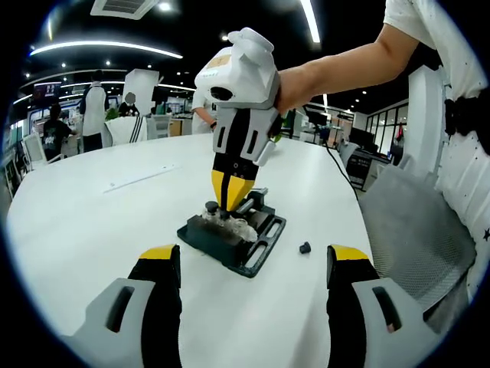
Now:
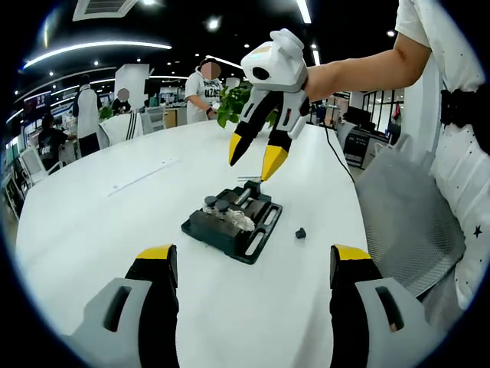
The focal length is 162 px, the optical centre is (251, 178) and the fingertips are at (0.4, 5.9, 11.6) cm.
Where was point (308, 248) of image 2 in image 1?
[311, 263]
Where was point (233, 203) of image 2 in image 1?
[235, 212]
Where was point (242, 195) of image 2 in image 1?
[244, 205]
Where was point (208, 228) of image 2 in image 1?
[206, 235]
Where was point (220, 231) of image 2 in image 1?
[220, 240]
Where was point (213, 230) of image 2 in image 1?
[212, 238]
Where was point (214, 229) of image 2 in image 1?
[213, 237]
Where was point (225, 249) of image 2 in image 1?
[223, 259]
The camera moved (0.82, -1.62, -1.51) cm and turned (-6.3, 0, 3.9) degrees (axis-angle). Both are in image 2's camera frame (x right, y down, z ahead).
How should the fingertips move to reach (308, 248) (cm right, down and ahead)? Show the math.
Match in image 1: (311, 263)
Lens distortion: too large to triangulate
Depth by eye: about 24.6 cm
Right of the camera: about 9.6 cm
Down from the camera: about 11.9 cm
From the fingertips = (right, down, depth) - fingertips = (9.6, 11.9, 24.6) - (0.4, 5.9, 11.6) = (9.2, 6.0, 13.0) cm
Between the fingers? no
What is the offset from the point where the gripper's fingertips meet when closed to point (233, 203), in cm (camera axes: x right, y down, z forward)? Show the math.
Match in image 1: (235, 212)
Lens distortion: small
Corrected for the turn = (235, 212) rotated by (6.3, 0, -3.9) degrees = (237, 195)
Shift in y = 195 - 203 = -8 px, too small to triangulate
Depth by eye: about 28.4 cm
Right of the camera = (x - centre x) * depth / focal length = (233 - 251) * 28.4 / 162 = -3.2 cm
Down from the camera = (y - centre y) * depth / focal length = (203 - 178) * 28.4 / 162 = 4.4 cm
From the fingertips = (right, down, depth) - fingertips = (-3.2, 4.4, 28.4) - (0.4, 5.9, 11.6) = (-3.6, -1.5, 16.8) cm
Between the fingers? no
